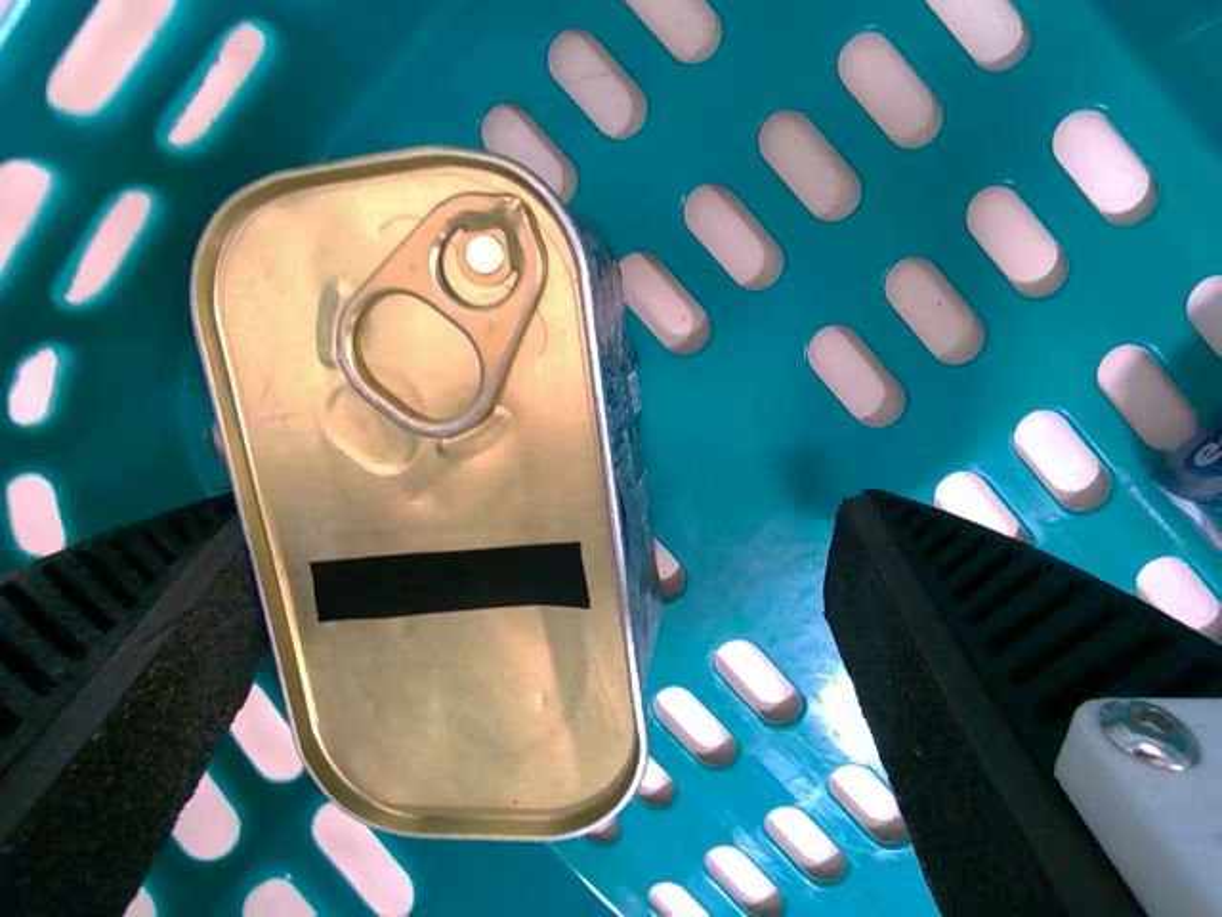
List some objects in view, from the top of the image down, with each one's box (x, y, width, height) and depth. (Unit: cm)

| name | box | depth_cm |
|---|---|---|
| teal plastic basket | [0, 0, 1222, 915] | 13.5 |
| gold sardine can | [193, 147, 466, 692] | 9.4 |

